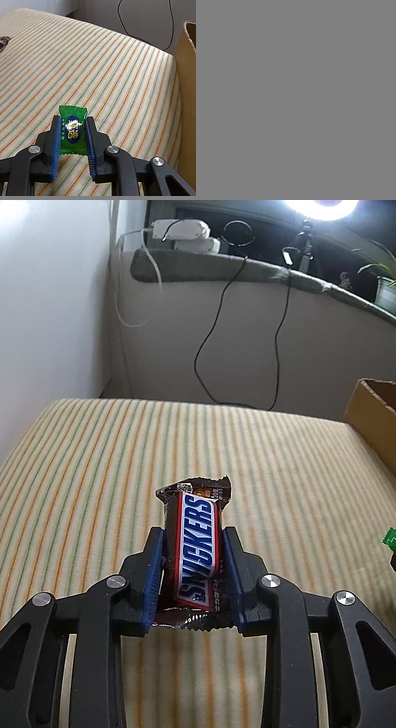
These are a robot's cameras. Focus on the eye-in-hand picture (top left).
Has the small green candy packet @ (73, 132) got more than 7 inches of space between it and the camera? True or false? false
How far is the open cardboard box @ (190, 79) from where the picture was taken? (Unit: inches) Around 6.3 inches.
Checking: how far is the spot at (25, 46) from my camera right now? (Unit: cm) It's about 21.7 centimeters away.
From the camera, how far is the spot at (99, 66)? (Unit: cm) Estimated at 20.4 centimeters.
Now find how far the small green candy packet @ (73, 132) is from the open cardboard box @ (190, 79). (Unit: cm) That's roughly 14.8 centimeters.
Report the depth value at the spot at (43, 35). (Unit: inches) 9.4 inches from the camera.
